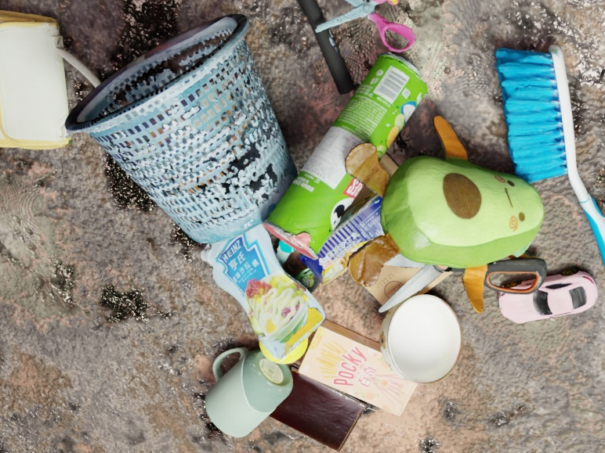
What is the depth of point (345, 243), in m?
0.858
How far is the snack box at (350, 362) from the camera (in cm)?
99.2
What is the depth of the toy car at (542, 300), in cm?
90.6
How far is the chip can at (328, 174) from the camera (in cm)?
79.6
